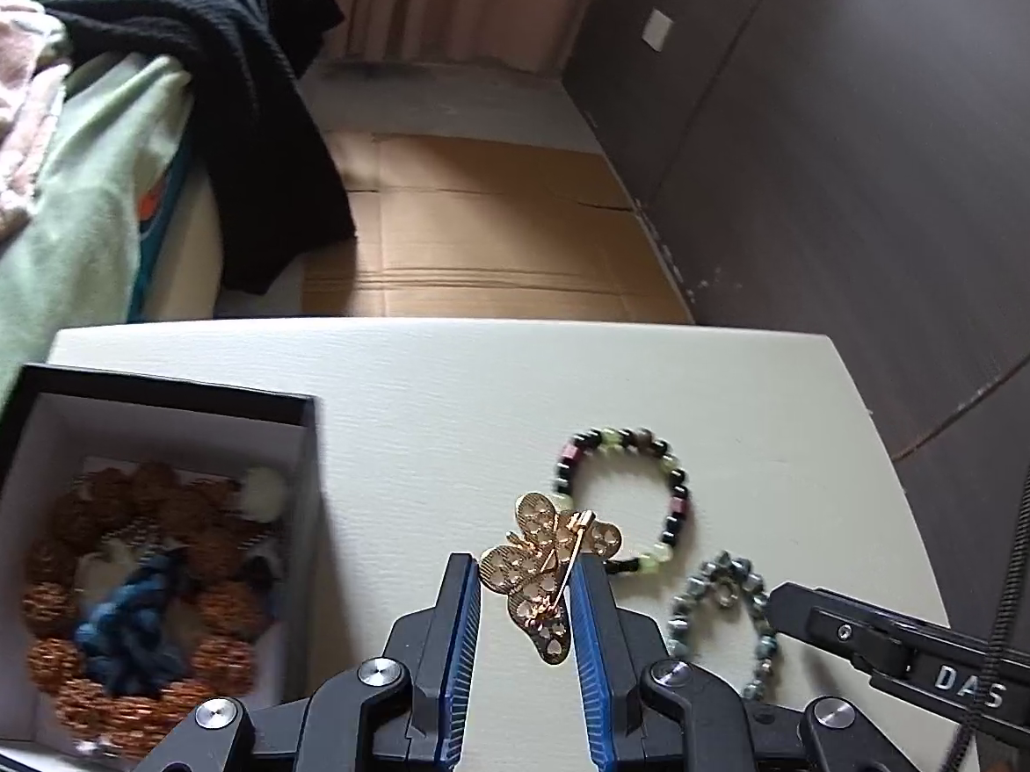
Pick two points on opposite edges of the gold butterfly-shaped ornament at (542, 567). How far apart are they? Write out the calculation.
Actual size ~ 3.1 cm
Edge pixels: (516, 623), (570, 511)
Size in the image = sqrt((570 - 516)**2 + (623 - 511)**2) = 124 px
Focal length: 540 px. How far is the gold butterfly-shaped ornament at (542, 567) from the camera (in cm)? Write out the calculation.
Depth = focal length * actual size / size in the image = 540 * 3.1 / 124 = 13.5 cm
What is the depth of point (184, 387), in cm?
12.9
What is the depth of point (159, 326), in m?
0.195
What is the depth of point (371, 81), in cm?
116.6
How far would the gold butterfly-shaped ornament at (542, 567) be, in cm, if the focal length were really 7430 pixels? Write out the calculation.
Depth = focal length * actual size / size in the image = 7430 * 3.1 / 124 = 185.8 cm
